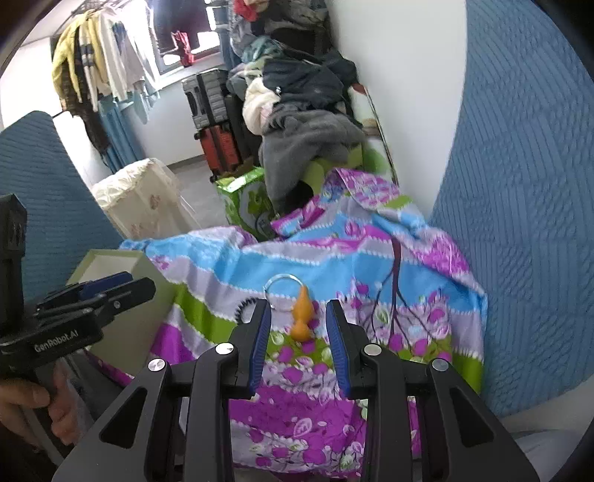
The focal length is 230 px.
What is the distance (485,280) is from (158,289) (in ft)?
1.558

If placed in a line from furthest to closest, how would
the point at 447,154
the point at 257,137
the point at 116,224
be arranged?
the point at 257,137, the point at 116,224, the point at 447,154

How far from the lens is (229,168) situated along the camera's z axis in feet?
5.137

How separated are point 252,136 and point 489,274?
1.390m

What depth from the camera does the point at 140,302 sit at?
0.137 metres

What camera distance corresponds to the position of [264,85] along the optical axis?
2.669ft

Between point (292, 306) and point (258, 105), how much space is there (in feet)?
3.122

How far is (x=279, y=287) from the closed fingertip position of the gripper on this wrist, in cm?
22.2

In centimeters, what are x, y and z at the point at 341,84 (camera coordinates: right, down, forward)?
(17.0, -60.0, 66.8)

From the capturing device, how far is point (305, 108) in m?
0.640

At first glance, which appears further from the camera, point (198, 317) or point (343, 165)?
point (343, 165)

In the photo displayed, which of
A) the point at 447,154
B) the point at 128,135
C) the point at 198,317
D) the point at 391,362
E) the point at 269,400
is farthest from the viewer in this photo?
the point at 128,135

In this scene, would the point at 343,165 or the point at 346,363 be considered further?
the point at 343,165

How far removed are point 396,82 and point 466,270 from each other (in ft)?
1.802

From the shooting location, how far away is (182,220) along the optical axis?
0.848 metres

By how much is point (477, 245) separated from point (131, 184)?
87.6cm

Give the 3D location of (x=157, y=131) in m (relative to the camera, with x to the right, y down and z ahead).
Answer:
(-1.397, -1.187, 1.787)

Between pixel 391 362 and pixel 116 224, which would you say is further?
pixel 116 224

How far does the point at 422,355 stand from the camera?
0.232 m

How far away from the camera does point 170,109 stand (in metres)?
1.653

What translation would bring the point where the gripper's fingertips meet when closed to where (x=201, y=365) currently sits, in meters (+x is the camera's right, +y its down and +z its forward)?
(-0.033, 0.004, -0.063)

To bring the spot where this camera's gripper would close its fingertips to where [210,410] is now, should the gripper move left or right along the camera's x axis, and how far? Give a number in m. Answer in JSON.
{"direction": "left", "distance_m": 0.024}

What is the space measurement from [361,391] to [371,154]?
2.435 feet

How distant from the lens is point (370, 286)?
0.997ft

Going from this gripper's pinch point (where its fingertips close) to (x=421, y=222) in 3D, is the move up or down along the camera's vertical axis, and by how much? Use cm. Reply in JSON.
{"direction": "up", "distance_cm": 7.8}

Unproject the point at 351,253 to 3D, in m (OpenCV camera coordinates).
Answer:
(0.088, 0.008, 0.346)

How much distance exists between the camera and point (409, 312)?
28.6cm
